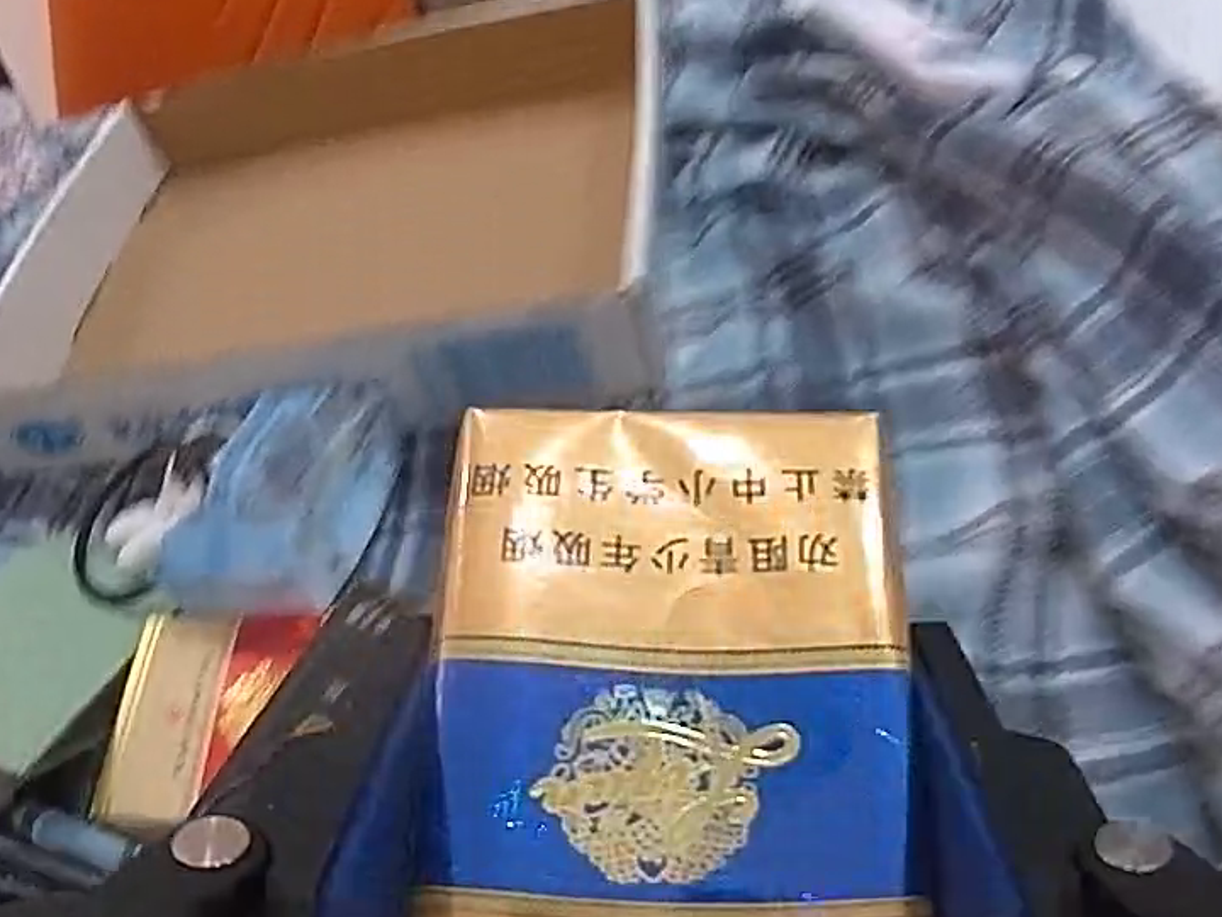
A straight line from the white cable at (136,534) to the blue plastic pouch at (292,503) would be 6 cm long.
